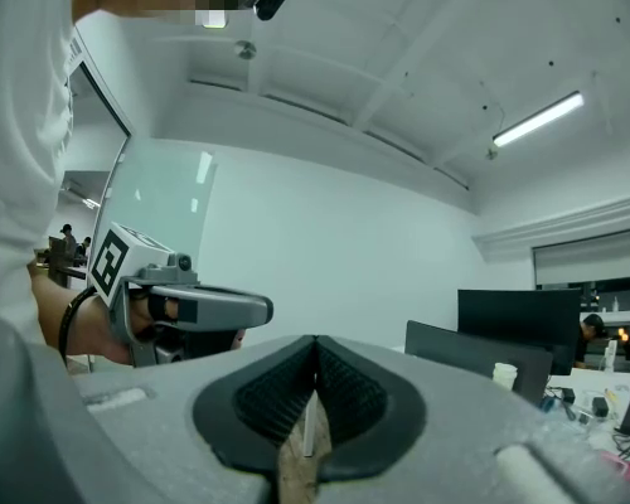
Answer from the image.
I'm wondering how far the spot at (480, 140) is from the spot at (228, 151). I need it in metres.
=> Approx. 3.11 m.
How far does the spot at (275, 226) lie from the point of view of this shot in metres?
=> Approx. 1.69 m.
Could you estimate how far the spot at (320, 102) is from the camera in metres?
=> Approx. 2.03 m.
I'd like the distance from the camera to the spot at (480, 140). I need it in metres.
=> Approx. 1.77 m.
